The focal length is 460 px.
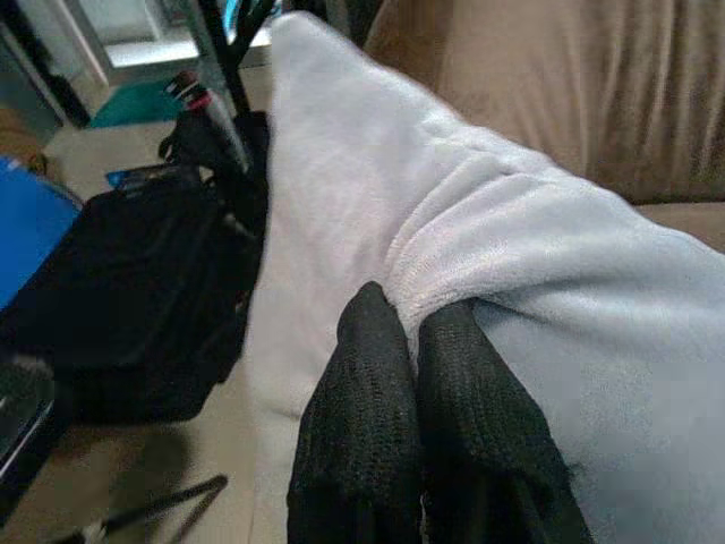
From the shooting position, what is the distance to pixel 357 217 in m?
0.128

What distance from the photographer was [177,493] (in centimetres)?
78.3

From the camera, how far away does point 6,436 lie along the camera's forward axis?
45.6cm

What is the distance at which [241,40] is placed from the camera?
0.841 meters

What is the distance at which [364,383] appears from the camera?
0.066 metres

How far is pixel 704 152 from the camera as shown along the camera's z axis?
552mm

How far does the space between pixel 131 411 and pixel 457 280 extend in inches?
36.10

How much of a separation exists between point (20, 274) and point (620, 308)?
1.128m

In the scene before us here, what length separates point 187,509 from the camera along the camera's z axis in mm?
809

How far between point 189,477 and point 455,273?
0.909m

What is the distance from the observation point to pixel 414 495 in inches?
2.32

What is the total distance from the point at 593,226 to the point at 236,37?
0.895m

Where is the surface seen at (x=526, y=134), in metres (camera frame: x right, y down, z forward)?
(0.165, -0.146, 0.477)

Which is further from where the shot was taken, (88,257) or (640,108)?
(88,257)

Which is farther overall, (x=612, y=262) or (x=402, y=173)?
(x=402, y=173)

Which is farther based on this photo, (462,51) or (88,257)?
(88,257)

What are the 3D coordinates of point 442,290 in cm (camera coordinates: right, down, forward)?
(1.4, 0.3, 8.5)

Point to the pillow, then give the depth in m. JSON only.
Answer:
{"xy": [544, 283], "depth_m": 0.094}
